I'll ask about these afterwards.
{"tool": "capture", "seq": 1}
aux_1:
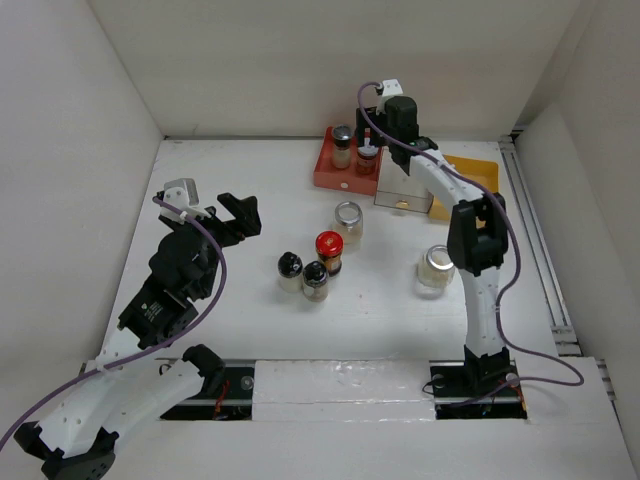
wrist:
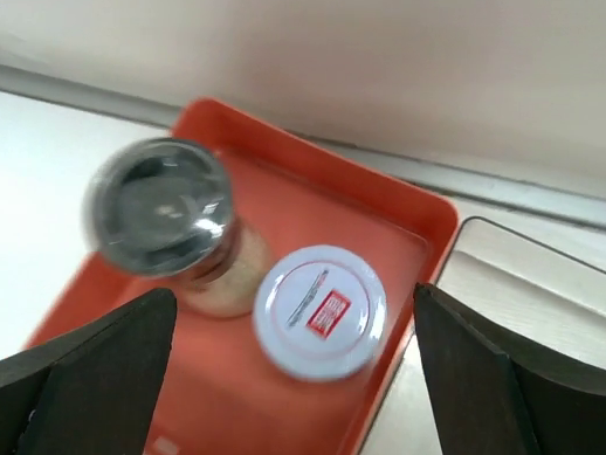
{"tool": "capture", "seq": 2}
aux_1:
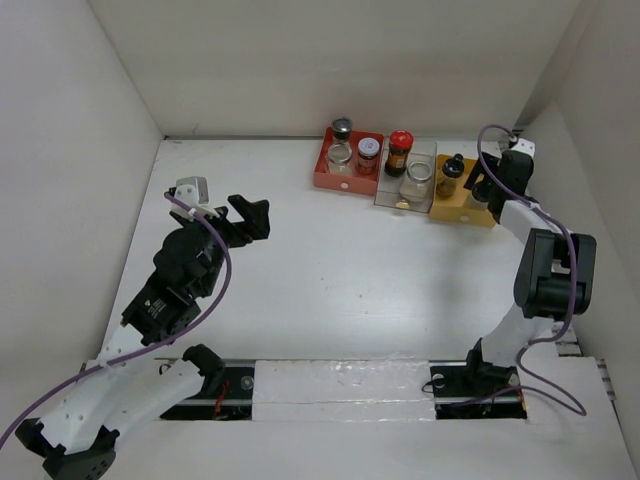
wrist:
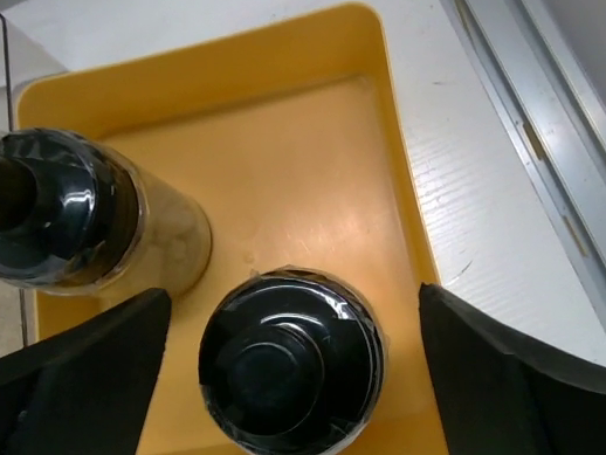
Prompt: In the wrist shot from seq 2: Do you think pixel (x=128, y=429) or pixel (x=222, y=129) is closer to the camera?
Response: Pretty sure it's pixel (x=128, y=429).

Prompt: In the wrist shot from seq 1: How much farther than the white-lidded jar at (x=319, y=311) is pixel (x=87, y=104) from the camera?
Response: Estimated 16.8 centimeters.

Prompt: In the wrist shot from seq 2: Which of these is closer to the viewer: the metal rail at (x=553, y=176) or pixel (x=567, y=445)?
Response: pixel (x=567, y=445)

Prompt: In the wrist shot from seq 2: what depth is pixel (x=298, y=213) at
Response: Maybe 26.0 centimeters.

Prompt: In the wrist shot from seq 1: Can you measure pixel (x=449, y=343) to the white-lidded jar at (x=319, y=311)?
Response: Estimated: 10.0 centimeters.

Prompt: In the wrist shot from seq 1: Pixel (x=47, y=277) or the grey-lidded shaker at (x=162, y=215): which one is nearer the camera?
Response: Should be the grey-lidded shaker at (x=162, y=215).

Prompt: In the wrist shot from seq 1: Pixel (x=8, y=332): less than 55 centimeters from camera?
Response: Yes.

